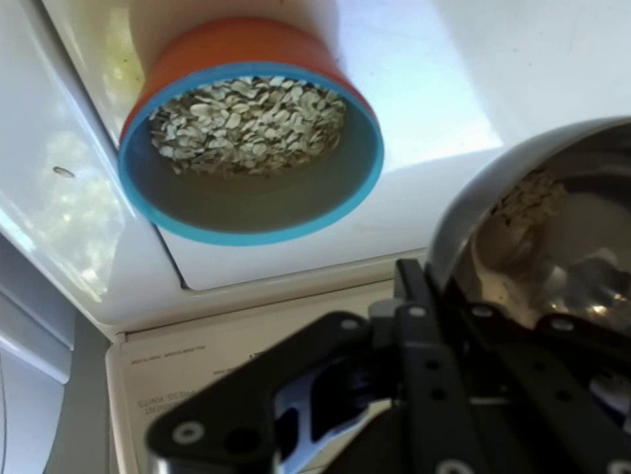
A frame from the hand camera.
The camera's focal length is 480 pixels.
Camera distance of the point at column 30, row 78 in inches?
around 8.8 inches

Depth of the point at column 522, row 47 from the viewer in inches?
around 10.4 inches

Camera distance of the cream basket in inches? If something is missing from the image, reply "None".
None

